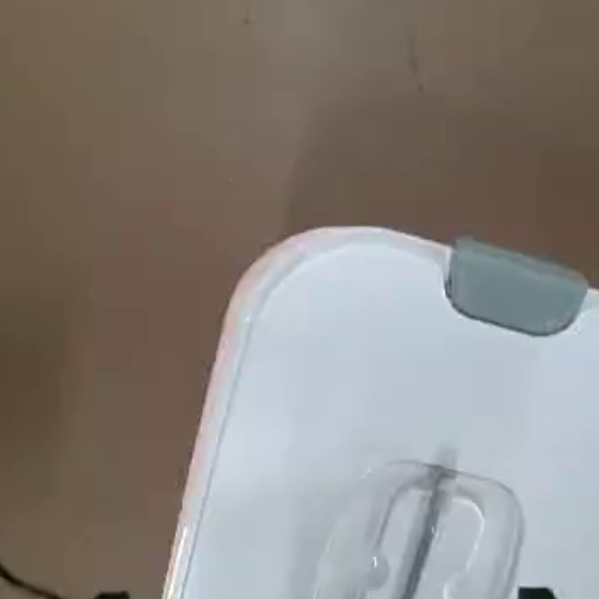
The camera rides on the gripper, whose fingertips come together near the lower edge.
the white lid @ x=348, y=378 separation from fingertips: 6.2in
